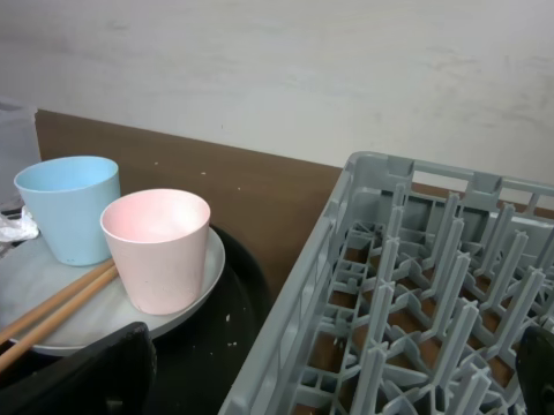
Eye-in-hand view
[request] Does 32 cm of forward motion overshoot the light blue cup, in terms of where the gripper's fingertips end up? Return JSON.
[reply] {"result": true}
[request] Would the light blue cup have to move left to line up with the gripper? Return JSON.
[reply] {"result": false}
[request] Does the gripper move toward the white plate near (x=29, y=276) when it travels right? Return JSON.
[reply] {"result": false}
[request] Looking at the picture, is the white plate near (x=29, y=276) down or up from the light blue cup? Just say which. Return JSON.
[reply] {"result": "down"}
